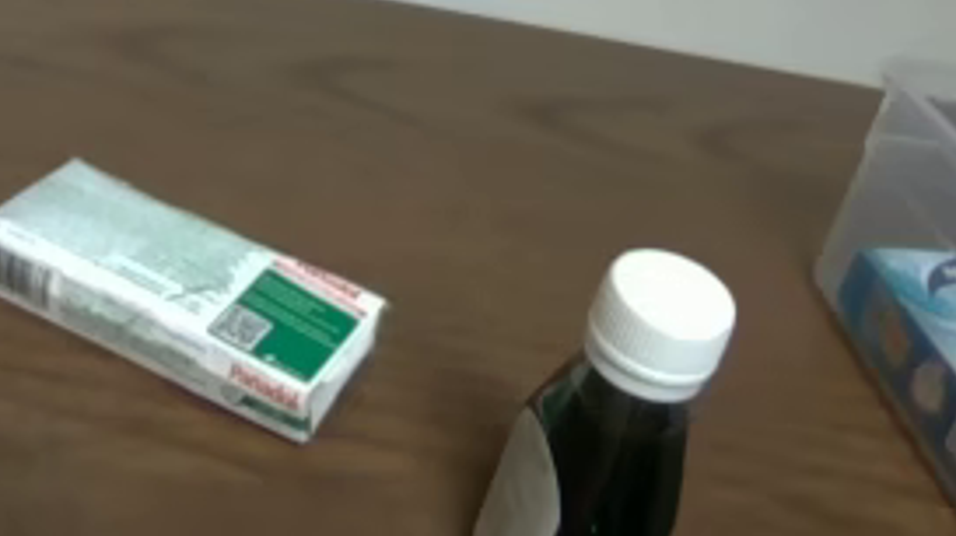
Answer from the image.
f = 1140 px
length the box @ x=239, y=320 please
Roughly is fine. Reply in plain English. Probably 0.12 meters.
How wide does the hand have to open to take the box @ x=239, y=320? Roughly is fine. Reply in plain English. That'd be about 0.05 meters.
